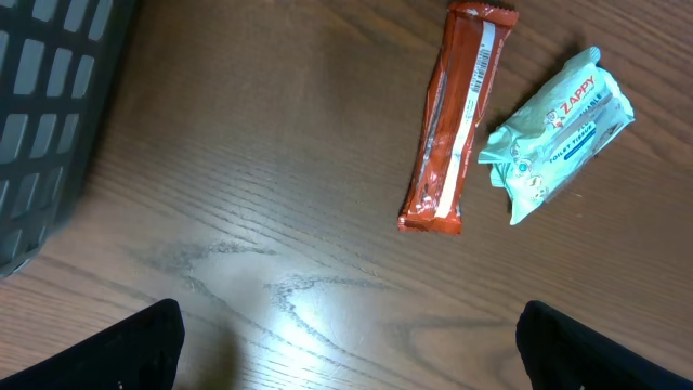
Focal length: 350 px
Operator: What depth does the camera see point (470, 140) at, in inches?
Robot: 10.3 inches.
Operator: is point (374, 137) further away than 23 inches from cam
(Y/N)
Robot: N.
Operator: How far back from the lens is point (584, 143), in inches?
Robot: 9.9 inches.
Operator: What is the distance between the camera and point (548, 87), in inches?
Robot: 10.0 inches.
Operator: Please report the distance between the lens and point (465, 167). [inches]
Robot: 10.5 inches.
Operator: How far does the camera sit from point (319, 128), in inches?
Robot: 10.8 inches.
